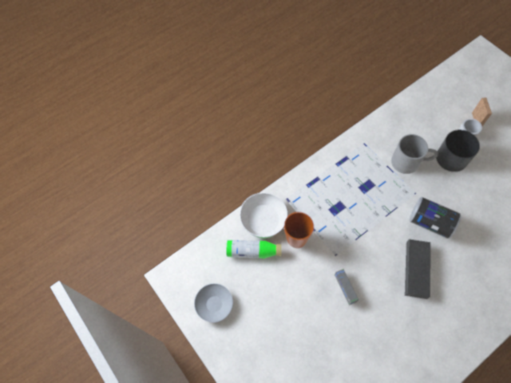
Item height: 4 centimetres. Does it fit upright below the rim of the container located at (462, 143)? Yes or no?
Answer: Yes.
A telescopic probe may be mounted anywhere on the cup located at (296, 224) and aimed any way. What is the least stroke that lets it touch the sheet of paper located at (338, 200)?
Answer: 2 centimetres.
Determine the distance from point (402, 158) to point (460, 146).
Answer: 21 centimetres.
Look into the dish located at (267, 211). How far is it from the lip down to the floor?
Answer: 4 centimetres.
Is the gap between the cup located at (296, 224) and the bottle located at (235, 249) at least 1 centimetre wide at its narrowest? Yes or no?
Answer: Yes.
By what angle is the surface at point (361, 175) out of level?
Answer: 0°.
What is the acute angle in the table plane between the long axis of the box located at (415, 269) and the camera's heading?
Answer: 14°.
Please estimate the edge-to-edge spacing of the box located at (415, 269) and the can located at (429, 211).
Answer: 3 centimetres.
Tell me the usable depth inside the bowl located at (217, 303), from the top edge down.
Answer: 2 centimetres.
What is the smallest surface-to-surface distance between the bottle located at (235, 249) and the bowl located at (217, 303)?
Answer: 7 centimetres.
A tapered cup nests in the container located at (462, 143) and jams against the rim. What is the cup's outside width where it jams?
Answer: 9 centimetres.
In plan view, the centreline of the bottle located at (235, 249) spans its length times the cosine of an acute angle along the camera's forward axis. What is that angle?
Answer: 83°.
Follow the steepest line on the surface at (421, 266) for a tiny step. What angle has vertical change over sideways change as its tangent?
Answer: 0°.
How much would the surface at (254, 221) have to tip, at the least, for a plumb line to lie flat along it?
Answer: 90°.
